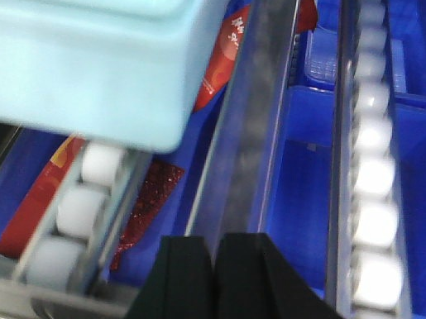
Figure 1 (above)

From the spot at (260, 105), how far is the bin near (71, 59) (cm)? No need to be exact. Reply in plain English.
Somewhere around 13cm.
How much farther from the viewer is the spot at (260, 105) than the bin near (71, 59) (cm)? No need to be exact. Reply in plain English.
8cm farther.
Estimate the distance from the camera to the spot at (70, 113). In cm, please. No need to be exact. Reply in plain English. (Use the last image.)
24cm or so.
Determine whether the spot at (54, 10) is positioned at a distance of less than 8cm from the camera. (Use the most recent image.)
No
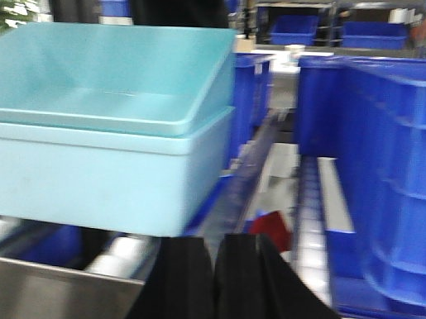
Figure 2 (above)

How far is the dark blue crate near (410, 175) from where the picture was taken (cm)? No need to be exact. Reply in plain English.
It's 29cm away.
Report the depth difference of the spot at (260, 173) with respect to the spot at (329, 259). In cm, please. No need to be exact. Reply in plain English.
About 20cm further away.
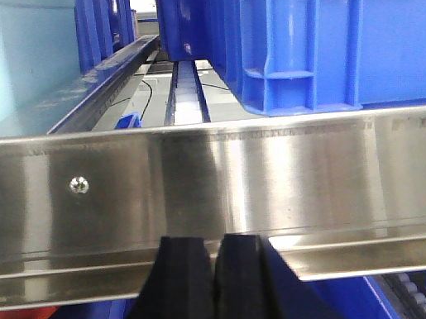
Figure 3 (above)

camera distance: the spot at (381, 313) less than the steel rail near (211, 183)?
No
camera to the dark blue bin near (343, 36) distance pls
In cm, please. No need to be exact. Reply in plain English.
The camera is 26cm from the dark blue bin near (343, 36).
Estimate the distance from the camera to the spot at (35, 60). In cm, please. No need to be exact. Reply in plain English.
It's 35cm away.
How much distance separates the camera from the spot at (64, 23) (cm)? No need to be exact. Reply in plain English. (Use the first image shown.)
About 18cm.
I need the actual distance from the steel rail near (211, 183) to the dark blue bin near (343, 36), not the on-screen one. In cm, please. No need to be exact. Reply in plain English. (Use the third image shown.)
About 13cm.
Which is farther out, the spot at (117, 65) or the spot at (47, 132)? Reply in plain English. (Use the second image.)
The spot at (117, 65) is deeper.
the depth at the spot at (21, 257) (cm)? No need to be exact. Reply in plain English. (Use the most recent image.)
22cm, roughly.
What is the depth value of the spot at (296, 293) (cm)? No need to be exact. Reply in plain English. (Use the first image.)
9cm.
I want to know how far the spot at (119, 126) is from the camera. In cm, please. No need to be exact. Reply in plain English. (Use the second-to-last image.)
Roughly 36cm.
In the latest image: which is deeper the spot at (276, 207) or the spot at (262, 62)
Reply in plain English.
It would be the spot at (262, 62).
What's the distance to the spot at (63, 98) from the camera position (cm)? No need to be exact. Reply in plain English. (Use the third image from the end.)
It's 23cm away.
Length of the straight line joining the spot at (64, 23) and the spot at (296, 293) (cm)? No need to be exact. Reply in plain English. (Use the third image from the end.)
Looks like 16cm.
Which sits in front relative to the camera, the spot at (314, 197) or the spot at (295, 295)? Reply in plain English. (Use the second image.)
I'd say the spot at (295, 295).
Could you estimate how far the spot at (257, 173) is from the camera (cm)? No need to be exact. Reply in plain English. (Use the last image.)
21cm from the camera.
